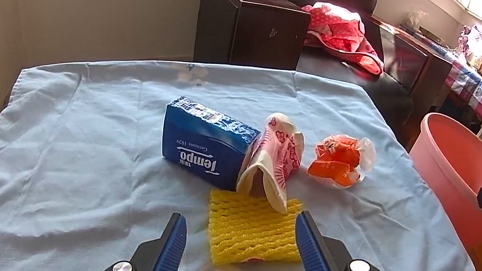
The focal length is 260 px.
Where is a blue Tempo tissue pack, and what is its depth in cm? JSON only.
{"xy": [206, 141], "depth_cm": 19.3}
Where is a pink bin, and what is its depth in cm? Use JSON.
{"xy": [464, 156], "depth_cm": 35.3}
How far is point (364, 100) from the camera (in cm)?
37.2
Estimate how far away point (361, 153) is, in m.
0.222
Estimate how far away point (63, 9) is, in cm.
85.5
